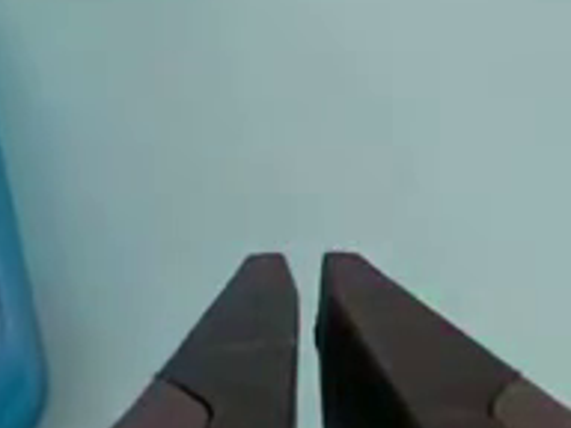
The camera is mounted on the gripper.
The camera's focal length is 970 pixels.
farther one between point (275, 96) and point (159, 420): Point (275, 96).
